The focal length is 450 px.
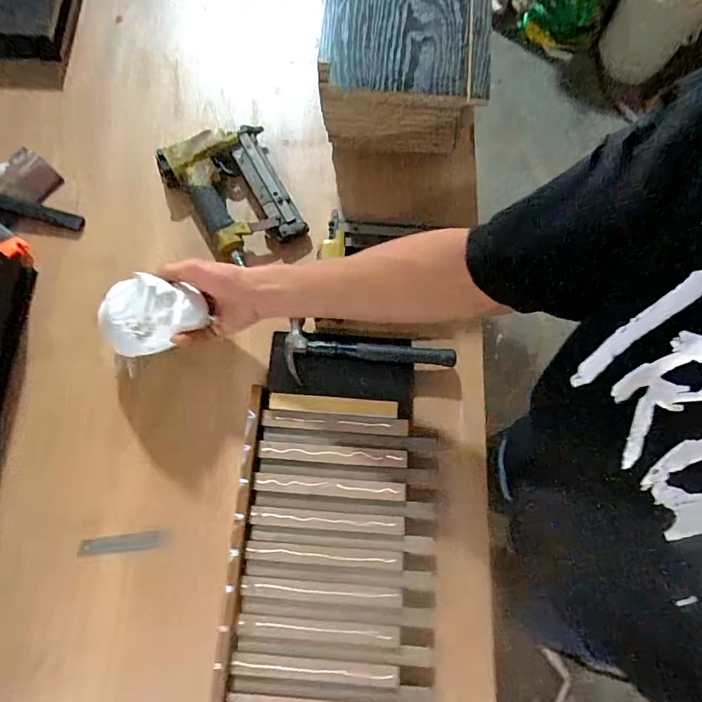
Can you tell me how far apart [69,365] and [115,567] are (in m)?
0.26

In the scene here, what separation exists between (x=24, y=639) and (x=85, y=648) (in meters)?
0.07

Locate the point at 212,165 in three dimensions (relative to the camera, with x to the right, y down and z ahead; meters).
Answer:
(-0.195, -0.260, 0.635)

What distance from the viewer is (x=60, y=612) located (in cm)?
51.3

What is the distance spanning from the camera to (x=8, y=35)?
2.254ft

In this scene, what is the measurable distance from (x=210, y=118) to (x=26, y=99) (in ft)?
0.88

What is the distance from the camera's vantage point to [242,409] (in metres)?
0.57

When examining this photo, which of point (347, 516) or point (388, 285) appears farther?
point (347, 516)

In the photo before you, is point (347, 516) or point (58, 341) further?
point (58, 341)

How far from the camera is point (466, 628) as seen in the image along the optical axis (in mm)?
492

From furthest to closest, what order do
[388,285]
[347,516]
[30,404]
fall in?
[30,404] → [347,516] → [388,285]

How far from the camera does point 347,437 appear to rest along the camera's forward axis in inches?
21.22

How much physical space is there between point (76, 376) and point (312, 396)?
0.32m

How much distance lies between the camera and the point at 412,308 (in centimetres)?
45.6

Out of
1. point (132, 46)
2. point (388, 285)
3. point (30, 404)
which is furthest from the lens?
point (132, 46)

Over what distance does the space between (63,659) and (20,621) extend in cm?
6.7

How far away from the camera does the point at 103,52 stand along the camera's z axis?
2.337 ft

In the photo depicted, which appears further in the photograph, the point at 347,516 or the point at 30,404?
the point at 30,404

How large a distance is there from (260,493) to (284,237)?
33.7 cm

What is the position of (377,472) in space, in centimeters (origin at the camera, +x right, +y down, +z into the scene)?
(3.1, 14.2, 52.9)

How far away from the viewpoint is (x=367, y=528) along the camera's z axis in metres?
0.51

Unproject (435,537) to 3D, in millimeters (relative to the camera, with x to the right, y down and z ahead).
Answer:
(97, 213, 517)

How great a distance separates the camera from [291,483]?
0.53m
